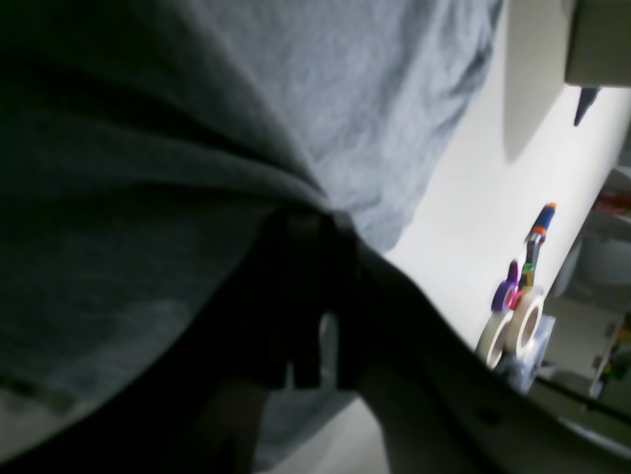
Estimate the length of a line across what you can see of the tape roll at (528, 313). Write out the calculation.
True span ≈ 12.5 cm
Edge pixels: (512, 354), (536, 289)
Span in the image = sqrt((536 - 512)^2 + (354 - 289)^2) = 69 px
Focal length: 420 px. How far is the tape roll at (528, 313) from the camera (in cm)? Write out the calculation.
Depth = focal length * true span / span in the image = 420 * 12.5 / 69 = 76.1 cm
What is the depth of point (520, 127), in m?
0.48
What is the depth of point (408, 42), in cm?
23.1
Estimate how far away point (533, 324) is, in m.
0.78
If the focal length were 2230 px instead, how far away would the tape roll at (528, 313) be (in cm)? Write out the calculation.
Depth = focal length * true span / span in the image = 2230 * 12.5 / 69 = 404.0 cm
